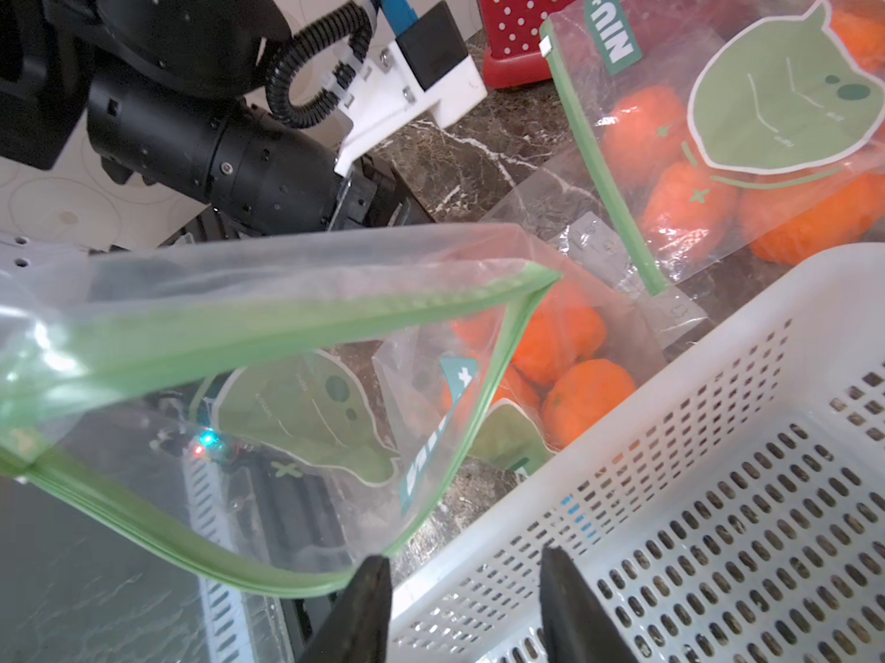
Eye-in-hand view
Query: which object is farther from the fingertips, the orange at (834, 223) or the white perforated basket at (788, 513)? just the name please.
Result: the orange
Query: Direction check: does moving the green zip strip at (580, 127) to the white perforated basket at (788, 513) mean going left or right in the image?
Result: right
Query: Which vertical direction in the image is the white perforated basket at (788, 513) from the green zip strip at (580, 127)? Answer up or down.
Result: down
